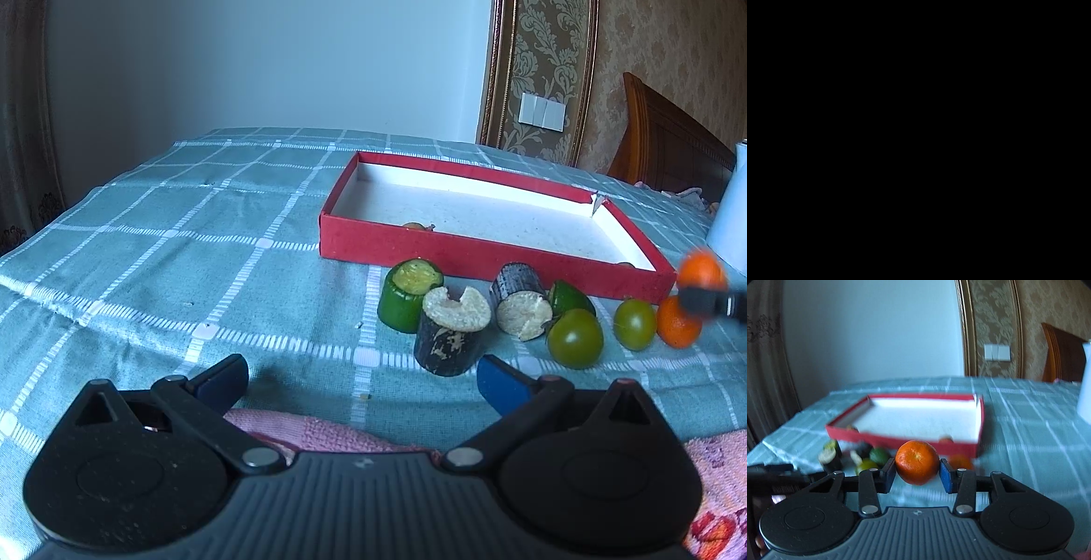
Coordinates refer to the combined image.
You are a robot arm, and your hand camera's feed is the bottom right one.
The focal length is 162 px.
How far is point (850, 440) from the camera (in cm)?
30.1
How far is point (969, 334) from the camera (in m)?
0.74
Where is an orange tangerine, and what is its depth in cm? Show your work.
Location: (916, 462)
Opposite edges: (898, 474), (935, 449)
Apparent size = √((935 − 898)² + (474 − 449)²) = 45 px
Real size ≈ 3.6 cm
Depth = focal length × real size ÷ apparent size = 162 × 3.6 ÷ 45 = 13.0 cm
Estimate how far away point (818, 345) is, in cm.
83.0
